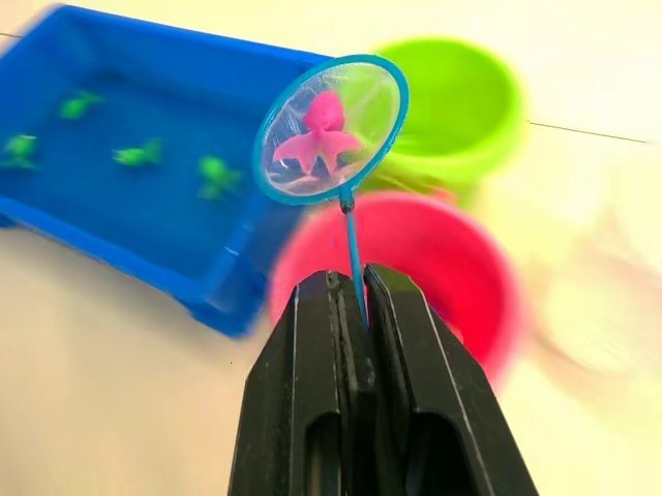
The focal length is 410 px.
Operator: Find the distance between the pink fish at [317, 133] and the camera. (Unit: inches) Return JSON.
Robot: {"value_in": 6.8}
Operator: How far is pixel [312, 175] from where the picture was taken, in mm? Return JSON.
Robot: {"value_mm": 172}
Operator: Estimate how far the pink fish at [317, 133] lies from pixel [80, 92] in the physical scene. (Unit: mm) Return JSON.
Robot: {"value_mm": 340}
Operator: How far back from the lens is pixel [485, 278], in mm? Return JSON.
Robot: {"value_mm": 197}
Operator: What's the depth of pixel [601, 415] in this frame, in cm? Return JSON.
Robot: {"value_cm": 23.4}
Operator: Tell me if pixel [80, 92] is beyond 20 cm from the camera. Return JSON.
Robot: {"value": true}
